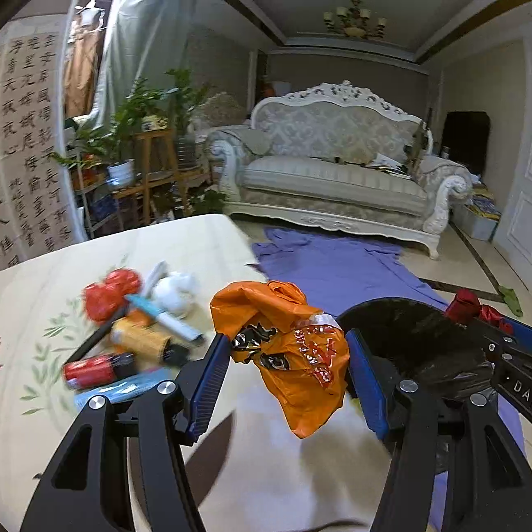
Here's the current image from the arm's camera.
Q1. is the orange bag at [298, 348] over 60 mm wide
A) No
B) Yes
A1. A

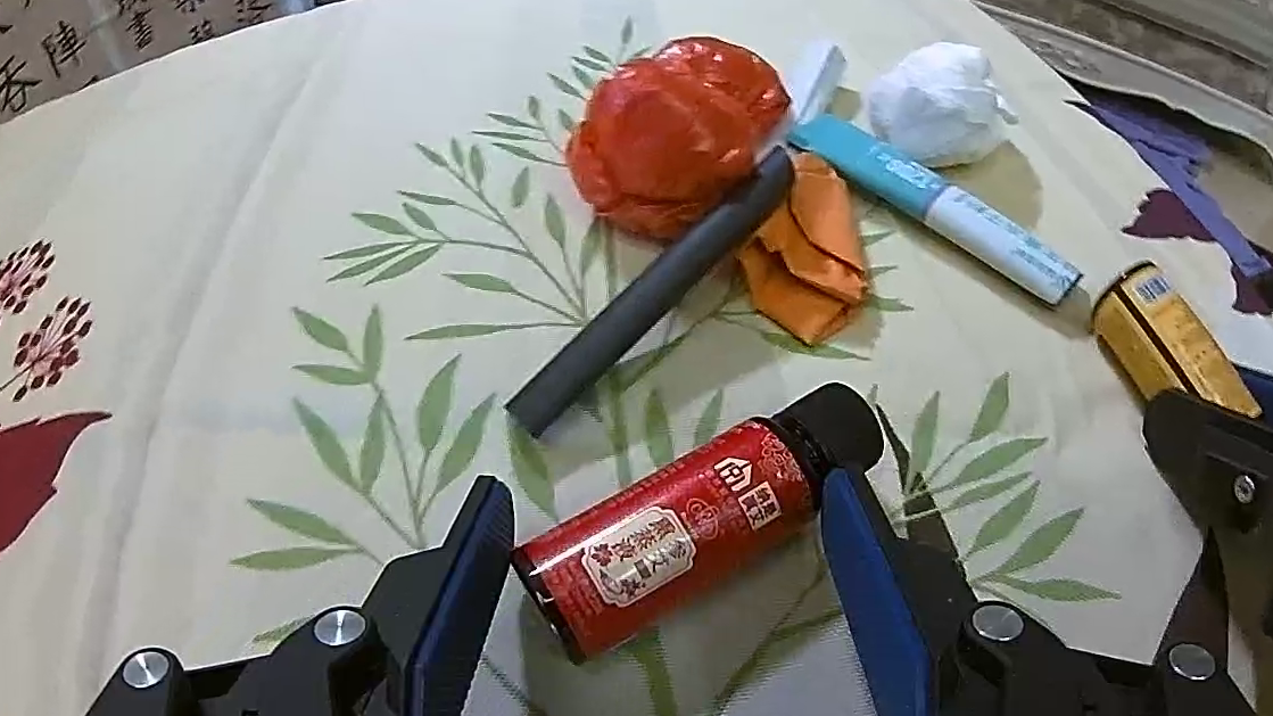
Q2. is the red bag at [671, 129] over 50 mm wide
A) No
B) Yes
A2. A

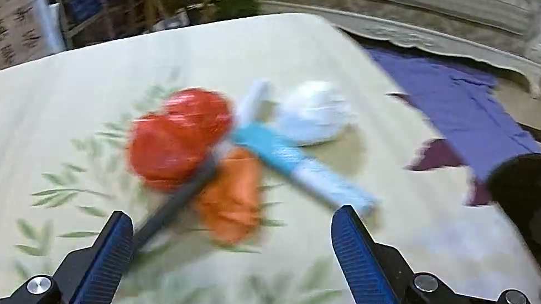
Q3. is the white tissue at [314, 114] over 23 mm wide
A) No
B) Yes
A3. B

